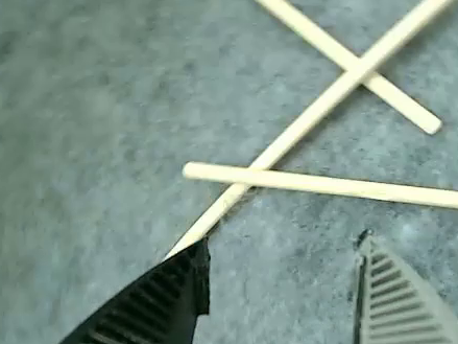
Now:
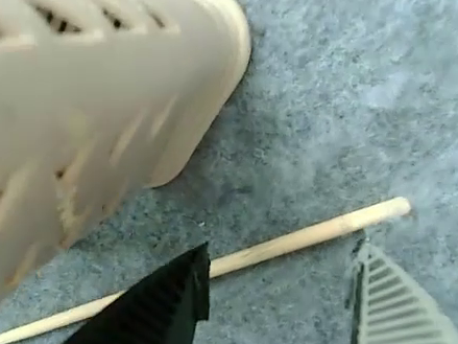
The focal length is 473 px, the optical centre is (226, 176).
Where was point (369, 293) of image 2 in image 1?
on the gripper
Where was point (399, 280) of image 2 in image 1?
on the gripper
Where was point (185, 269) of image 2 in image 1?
on the gripper
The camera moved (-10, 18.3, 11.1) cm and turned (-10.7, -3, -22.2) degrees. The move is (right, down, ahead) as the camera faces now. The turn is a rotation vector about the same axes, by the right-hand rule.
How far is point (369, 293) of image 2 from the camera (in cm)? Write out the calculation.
Match in image 1: it moves with the camera, so can't triangulate
Depth by eye ~ 10.4 cm
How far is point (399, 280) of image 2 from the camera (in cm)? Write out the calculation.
Match in image 1: it moves with the camera, so can't triangulate
Depth by eye ~ 10.8 cm
